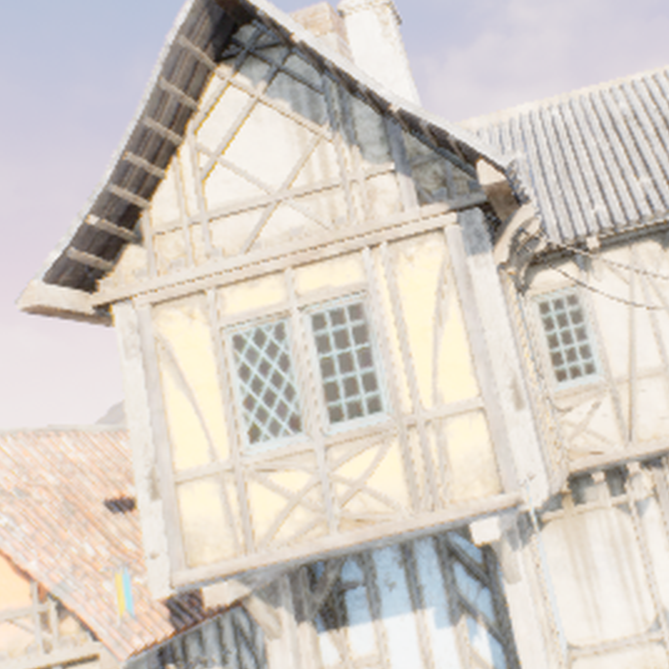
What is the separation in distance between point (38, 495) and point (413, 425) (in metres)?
5.77

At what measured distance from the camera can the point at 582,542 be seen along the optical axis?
11.0 m

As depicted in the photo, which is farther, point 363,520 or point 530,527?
point 530,527

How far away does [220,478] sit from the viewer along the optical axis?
8727mm

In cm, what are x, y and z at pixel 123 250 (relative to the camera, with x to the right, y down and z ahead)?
(-220, -96, 936)

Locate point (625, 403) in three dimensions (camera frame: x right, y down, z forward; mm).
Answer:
(3910, 933, 10356)

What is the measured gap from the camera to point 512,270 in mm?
8801

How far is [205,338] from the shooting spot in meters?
8.98

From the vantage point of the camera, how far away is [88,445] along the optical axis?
13.9m

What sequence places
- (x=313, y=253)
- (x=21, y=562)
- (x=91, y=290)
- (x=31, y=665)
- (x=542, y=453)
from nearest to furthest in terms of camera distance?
1. (x=542, y=453)
2. (x=313, y=253)
3. (x=91, y=290)
4. (x=21, y=562)
5. (x=31, y=665)

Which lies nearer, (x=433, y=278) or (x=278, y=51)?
(x=433, y=278)

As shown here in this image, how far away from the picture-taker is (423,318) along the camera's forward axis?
8221mm

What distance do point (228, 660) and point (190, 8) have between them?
9.01 meters

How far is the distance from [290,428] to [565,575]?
494 centimetres

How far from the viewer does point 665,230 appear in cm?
1036

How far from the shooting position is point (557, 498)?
1112cm

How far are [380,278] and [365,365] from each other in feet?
2.99

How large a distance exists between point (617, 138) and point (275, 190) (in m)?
5.95

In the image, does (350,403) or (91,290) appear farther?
(91,290)

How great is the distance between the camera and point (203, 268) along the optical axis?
8.95 m

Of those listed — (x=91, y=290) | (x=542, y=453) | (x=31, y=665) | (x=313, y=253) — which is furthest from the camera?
(x=31, y=665)

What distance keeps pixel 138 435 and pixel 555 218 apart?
5946 mm

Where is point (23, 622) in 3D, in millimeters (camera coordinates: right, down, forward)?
(-3609, 3429, 11280)
